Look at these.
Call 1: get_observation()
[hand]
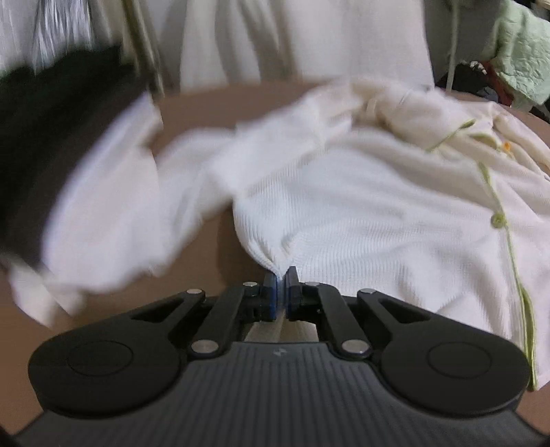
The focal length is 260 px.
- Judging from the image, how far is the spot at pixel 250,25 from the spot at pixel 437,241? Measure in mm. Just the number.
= 754
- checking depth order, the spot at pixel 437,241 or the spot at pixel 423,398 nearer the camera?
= spot at pixel 423,398
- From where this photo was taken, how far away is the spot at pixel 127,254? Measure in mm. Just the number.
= 249
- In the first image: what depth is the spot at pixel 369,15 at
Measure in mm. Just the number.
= 532
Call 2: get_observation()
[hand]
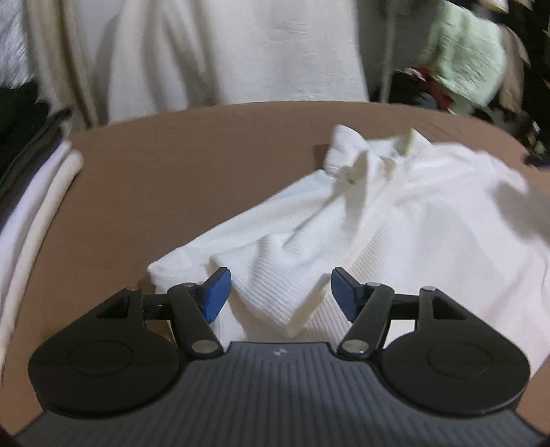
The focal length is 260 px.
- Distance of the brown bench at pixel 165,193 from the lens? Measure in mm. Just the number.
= 293
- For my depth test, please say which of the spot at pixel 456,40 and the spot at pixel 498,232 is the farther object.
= spot at pixel 456,40
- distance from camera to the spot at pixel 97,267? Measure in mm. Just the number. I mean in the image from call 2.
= 215
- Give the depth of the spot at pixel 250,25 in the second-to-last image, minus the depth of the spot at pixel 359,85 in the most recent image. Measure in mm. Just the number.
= -108
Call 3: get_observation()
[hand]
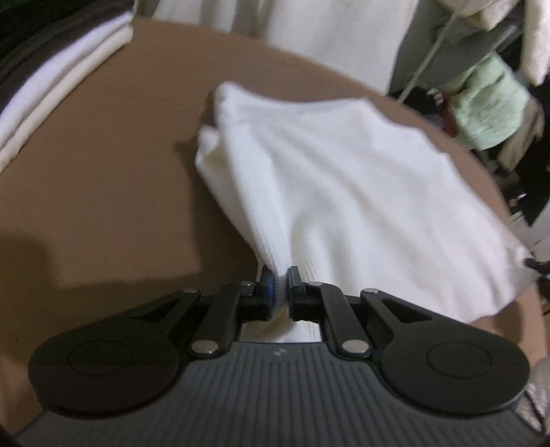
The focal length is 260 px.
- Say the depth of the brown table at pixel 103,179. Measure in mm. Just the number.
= 174
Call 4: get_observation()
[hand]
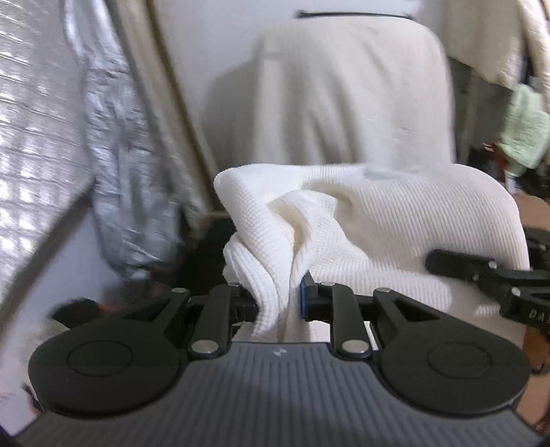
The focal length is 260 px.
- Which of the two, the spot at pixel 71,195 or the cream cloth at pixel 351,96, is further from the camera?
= cream cloth at pixel 351,96
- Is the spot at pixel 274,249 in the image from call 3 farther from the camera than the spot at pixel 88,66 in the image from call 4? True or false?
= False.
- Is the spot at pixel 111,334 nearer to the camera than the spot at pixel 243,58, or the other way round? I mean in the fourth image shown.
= spot at pixel 111,334
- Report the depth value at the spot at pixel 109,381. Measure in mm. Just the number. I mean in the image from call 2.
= 42
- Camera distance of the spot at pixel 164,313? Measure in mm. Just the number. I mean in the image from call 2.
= 90
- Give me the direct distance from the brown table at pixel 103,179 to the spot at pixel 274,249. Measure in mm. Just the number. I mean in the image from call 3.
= 153
